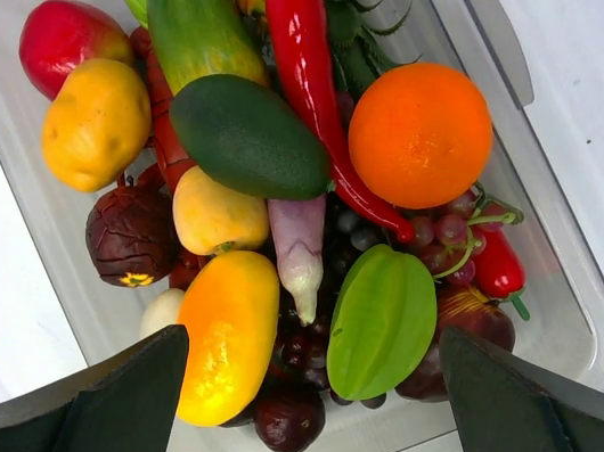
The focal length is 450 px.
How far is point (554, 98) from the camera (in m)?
0.315
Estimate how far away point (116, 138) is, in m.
0.293
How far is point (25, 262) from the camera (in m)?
0.408
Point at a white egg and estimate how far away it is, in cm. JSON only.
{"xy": [161, 313], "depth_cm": 30.7}
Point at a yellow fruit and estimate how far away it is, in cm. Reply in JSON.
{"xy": [96, 133], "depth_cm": 28.6}
